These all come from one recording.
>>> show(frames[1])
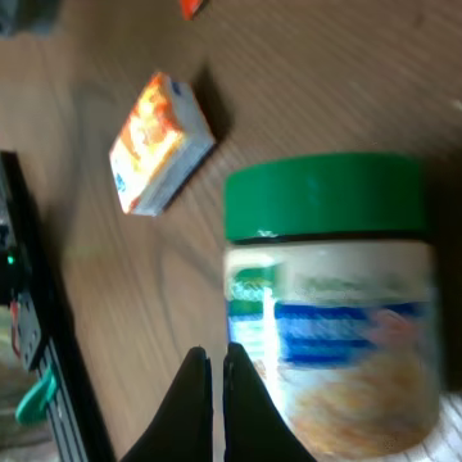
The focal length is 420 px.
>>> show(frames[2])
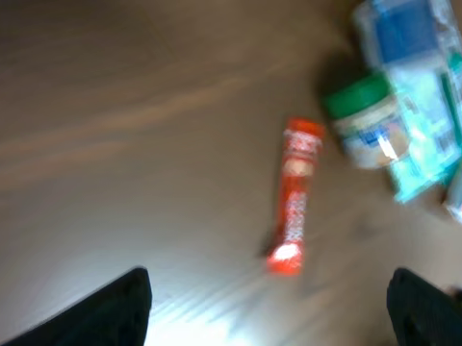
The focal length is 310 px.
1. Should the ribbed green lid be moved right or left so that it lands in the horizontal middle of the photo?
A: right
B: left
B
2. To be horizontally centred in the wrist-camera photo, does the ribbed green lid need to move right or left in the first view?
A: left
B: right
A
